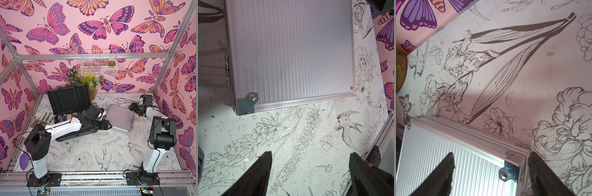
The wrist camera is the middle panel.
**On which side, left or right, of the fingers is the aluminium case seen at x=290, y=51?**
I'd say left.

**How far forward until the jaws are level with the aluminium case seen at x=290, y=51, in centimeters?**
It's 8.0 centimeters.

